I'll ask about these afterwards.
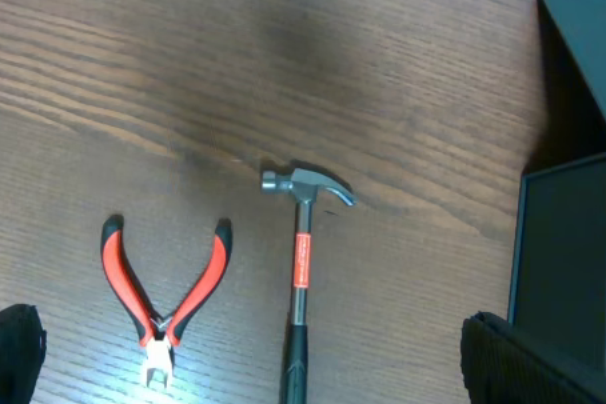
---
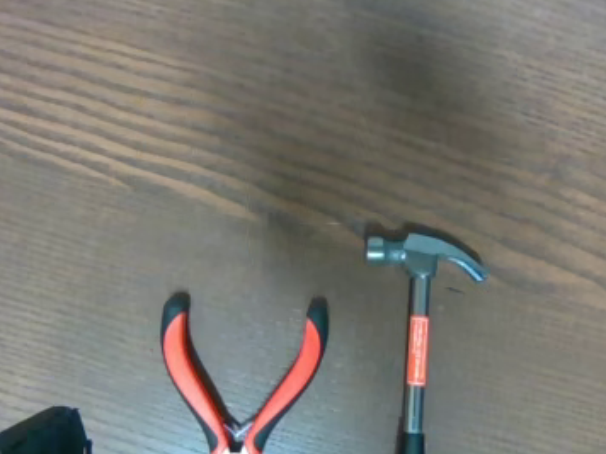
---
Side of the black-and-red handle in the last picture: right.
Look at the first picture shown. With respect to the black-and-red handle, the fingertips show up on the right side of the frame.
